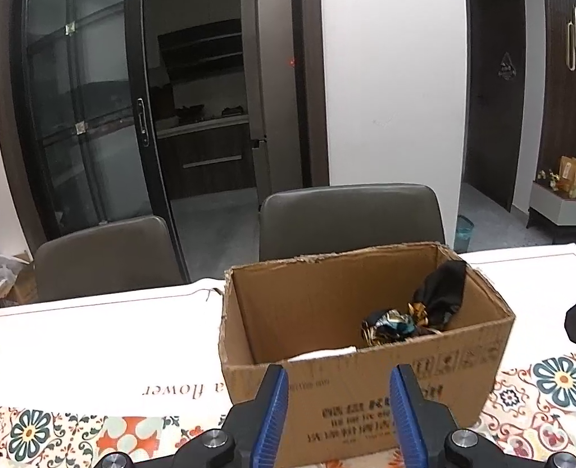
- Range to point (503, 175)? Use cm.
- I'd say 261.8 centimeters.
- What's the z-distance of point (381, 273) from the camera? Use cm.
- Point (381, 273) sits about 35.7 centimeters away.
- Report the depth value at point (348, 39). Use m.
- Looks like 1.153 meters.
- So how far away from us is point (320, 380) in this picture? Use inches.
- Maybe 8.8 inches.
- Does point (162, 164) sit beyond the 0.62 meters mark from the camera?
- yes
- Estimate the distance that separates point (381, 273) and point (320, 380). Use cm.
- 16.6 centimeters or so.
